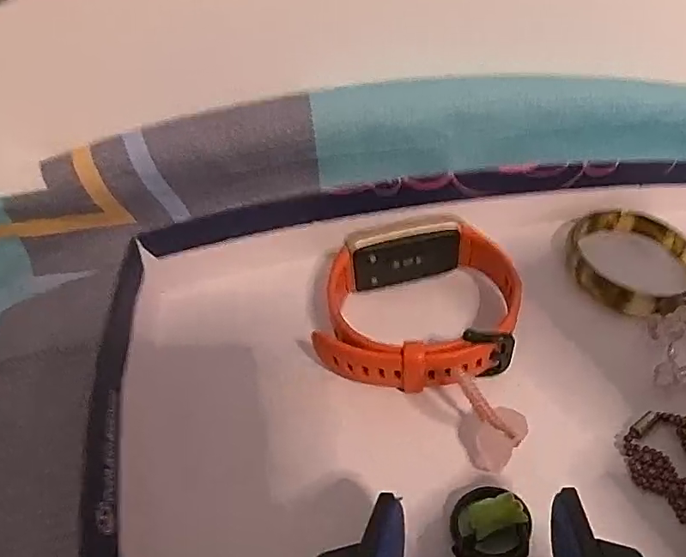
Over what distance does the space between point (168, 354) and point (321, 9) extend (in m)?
0.168

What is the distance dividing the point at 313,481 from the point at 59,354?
0.126 meters

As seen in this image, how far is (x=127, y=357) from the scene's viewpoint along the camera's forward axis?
0.167m

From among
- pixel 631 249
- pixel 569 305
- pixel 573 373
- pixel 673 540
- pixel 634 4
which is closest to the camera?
pixel 673 540

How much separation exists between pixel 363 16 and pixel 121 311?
171 mm

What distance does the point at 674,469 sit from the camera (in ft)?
0.416

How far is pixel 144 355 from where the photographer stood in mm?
182

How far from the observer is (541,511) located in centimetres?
12.7

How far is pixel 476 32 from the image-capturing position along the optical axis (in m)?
0.247

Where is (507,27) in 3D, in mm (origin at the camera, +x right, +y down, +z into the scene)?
(77, -135, 246)

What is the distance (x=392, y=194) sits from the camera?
0.205 meters

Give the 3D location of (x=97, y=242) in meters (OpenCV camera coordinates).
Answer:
(-0.132, -0.024, 0.260)

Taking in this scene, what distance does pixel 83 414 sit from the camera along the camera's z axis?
17.3cm

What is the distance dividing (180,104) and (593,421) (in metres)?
0.234

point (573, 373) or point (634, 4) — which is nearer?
point (573, 373)

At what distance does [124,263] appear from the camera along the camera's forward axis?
0.602 ft

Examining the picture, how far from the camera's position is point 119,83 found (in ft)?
0.779

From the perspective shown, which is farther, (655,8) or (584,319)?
(655,8)

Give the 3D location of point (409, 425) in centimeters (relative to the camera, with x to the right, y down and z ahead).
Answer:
(1.9, 4.4, 15.4)

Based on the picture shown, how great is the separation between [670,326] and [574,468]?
7.2 cm

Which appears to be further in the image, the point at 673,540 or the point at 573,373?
the point at 573,373

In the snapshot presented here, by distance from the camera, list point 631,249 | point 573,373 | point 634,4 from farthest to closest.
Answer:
point 634,4
point 631,249
point 573,373
